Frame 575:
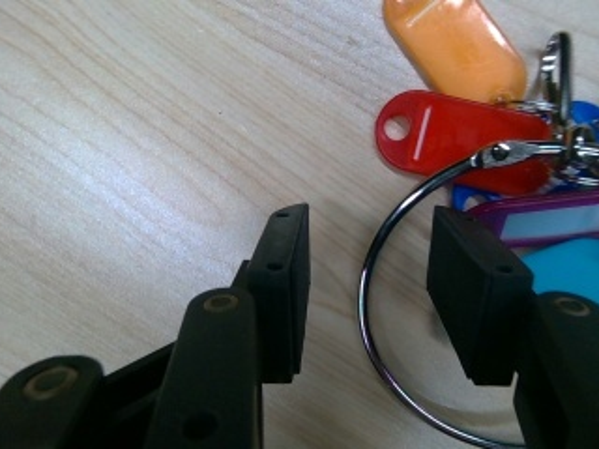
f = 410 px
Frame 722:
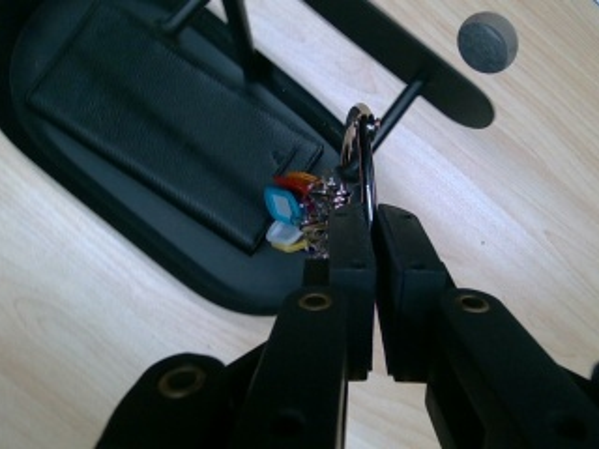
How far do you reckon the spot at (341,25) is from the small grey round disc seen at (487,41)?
They're about 4.6 in apart.
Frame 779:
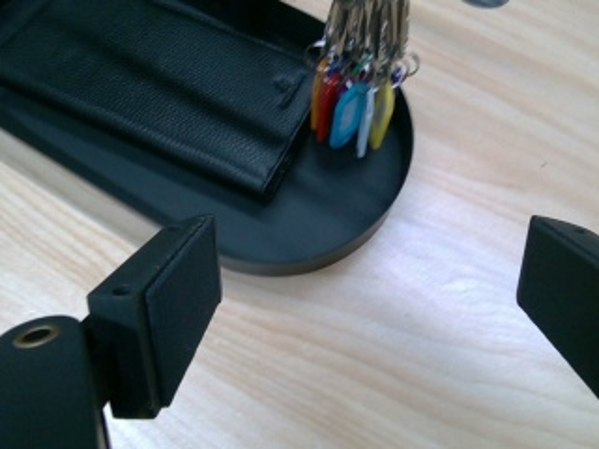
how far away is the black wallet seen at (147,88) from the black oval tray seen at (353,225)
5.8 in or so.
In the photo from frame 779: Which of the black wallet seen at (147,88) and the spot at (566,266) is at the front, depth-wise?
Should be the spot at (566,266).
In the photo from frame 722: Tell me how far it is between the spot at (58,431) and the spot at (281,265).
Roughly 7.8 in in a straight line.
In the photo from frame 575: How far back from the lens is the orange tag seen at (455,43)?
Its depth is about 4.1 in.
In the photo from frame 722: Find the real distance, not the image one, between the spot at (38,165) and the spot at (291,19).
Somewhere around 8.4 in.
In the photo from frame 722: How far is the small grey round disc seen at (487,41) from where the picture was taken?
The small grey round disc seen at (487,41) sits about 12.2 in away.
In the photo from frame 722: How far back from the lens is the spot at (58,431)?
I'd say 12.1 in.
